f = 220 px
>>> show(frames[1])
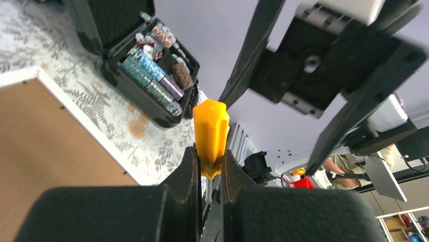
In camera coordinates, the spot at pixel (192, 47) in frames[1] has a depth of 811 mm.
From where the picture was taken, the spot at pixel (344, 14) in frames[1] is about 180 mm away.
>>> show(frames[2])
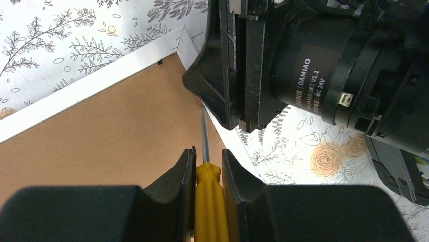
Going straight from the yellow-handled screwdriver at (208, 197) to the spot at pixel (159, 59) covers 154 mm.
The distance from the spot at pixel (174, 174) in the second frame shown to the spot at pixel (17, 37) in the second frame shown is 242 mm.
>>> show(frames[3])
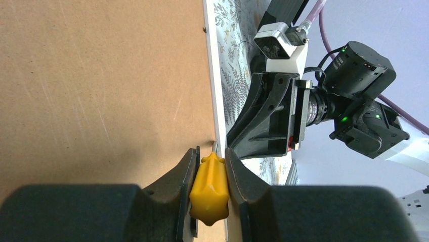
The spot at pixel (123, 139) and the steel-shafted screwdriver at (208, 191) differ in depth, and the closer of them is the steel-shafted screwdriver at (208, 191).
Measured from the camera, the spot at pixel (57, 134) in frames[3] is 103 mm away.
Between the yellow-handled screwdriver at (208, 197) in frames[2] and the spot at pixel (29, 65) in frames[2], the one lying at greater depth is the spot at pixel (29, 65) in frames[2].
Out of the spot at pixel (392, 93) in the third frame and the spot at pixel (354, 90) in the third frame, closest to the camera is the spot at pixel (354, 90) in the third frame.
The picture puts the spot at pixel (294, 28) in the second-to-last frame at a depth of 110 mm.
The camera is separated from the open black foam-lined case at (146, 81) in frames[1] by 488 mm.
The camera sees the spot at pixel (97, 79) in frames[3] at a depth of 122 mm.
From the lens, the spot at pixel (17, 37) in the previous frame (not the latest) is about 215 mm away.
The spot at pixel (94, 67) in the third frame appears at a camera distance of 121 mm.
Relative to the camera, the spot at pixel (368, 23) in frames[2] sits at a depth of 95 mm.
